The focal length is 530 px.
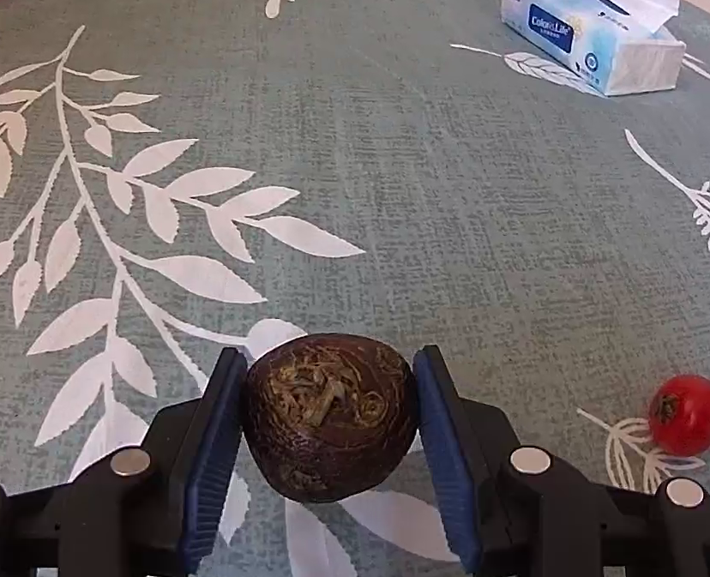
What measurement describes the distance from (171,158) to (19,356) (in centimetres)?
11.6

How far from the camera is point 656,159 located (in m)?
0.27

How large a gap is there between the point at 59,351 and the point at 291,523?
0.318ft

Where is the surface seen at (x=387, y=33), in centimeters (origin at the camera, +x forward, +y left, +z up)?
(33.0, -2.3, 17.3)

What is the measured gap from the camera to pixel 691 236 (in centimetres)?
22.9

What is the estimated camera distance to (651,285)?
20.7 centimetres

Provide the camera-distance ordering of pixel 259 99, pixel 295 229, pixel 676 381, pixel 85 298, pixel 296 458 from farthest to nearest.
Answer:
pixel 259 99
pixel 295 229
pixel 85 298
pixel 676 381
pixel 296 458

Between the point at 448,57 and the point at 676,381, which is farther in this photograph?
the point at 448,57

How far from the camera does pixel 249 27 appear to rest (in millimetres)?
322

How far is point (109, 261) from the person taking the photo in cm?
18.8

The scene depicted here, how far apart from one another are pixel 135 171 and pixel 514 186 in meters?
0.18

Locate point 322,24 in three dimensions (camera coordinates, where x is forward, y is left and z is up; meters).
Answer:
(0.330, 0.021, 0.180)

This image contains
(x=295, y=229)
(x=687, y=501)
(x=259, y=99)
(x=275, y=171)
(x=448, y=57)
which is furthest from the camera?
(x=448, y=57)

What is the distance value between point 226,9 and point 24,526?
0.37m

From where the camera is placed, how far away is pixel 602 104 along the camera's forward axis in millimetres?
297

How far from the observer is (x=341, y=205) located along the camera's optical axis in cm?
22.1

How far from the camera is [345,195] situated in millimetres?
225

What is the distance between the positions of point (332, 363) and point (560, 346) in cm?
10.9

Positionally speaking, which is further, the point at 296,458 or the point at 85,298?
the point at 85,298

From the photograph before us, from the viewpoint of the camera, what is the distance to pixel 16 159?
21.2 centimetres

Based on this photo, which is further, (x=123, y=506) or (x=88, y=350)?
(x=88, y=350)

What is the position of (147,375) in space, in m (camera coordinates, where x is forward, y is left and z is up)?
(0.161, 0.067, -0.030)

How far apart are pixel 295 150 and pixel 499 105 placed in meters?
0.12
